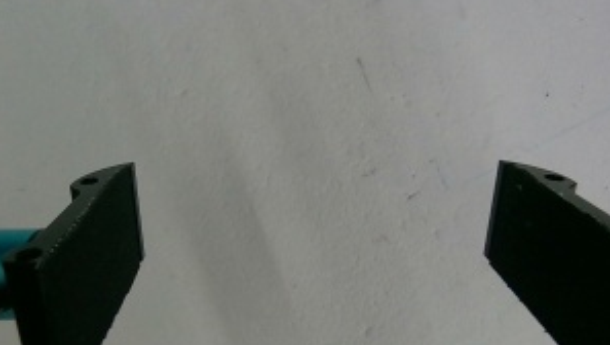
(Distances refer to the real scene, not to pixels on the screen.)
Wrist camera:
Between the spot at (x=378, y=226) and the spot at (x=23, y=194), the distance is 0.14 m.
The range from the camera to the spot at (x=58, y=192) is 0.16 m.
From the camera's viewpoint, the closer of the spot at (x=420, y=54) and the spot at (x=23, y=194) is the spot at (x=23, y=194).
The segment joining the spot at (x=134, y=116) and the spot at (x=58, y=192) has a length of 0.04 m.
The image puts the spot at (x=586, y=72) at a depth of 0.20 m.
